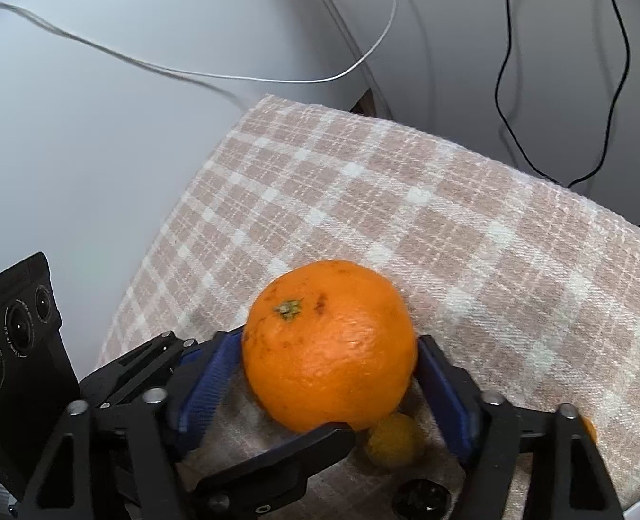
Please tell me whether the plaid cloth seen at column 484, row 256 or the small yellowish fruit seen at column 395, row 440 is farther from the camera. Answer: The plaid cloth.
The orange seen at column 329, row 347 or the spot at pixel column 312, row 246: which one is nearer the camera? Answer: The orange seen at column 329, row 347.
Estimate how far from the lens the spot at pixel column 567, row 218 is. A rough figure will do. Spell it out. Answer: Eleven centimetres.
What's the depth of the spot at pixel column 435, row 218 in this frame? A rough figure will do. Spell it out. Answer: Fourteen centimetres.
Taking depth into account, what's the distance between the plaid cloth seen at column 484, row 256 and the spot at pixel column 181, row 47? A rough figure will do. Spell it out. Answer: Thirty centimetres.
Which object lies further away from the lens, the spot at pixel column 181, row 47 or the spot at pixel column 252, row 355? Answer: The spot at pixel column 181, row 47.
How much distance separates the camera from the spot at pixel column 131, row 381? A rough figure will do. Spell it out. Answer: Twelve centimetres.
camera to the spot at pixel column 489, row 280 distance pls
A rough figure will do. Spell it out. Answer: Twelve centimetres.
